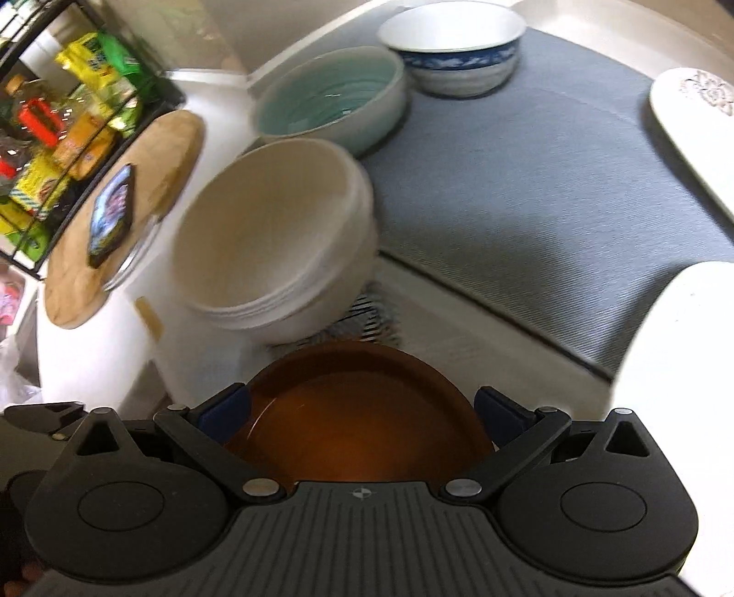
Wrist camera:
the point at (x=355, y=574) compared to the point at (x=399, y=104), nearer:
point at (x=355, y=574)
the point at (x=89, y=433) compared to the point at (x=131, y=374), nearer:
point at (x=89, y=433)
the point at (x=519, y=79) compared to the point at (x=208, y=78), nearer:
point at (x=519, y=79)
